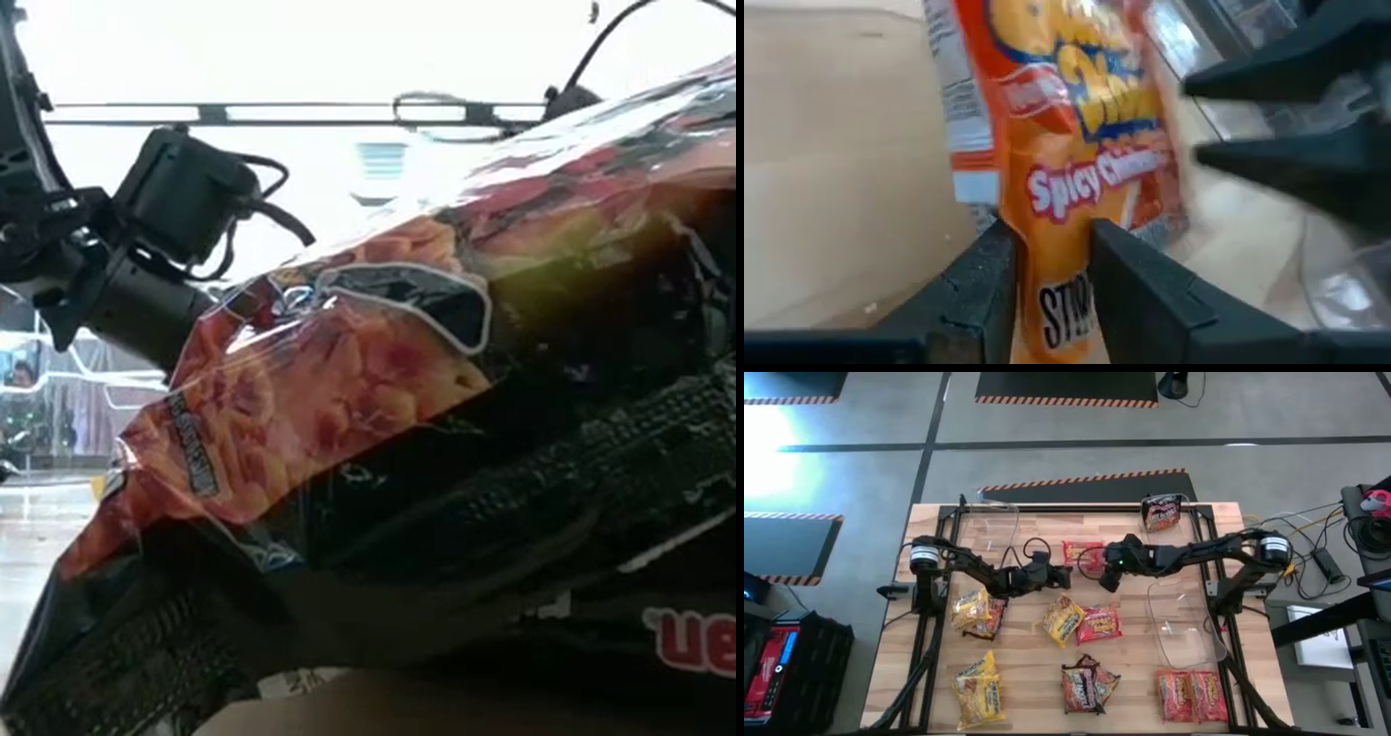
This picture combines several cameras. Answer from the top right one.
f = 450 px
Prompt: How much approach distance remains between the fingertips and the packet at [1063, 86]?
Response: 1.5 centimetres.

